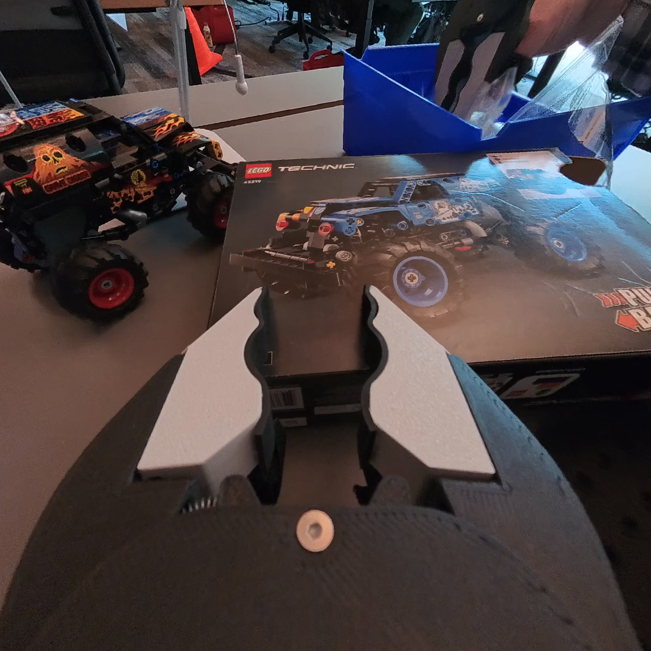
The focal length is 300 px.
Q: What's the extra depth of pixel (459, 111) beyond pixel (169, 478) (inches)?
A: 11.1 inches.
Q: How far is pixel (604, 511) from me, looking through this camera (inches)?
A: 6.3 inches.
Q: Which has the lower depth value, pixel (593, 225) or pixel (375, 461)?
A: Pixel (375, 461).
Q: Less than 40 inches between the lens and pixel (263, 117)?
A: Yes.
Q: What's the camera depth reading for pixel (120, 457) (inches)?
A: 2.5 inches.
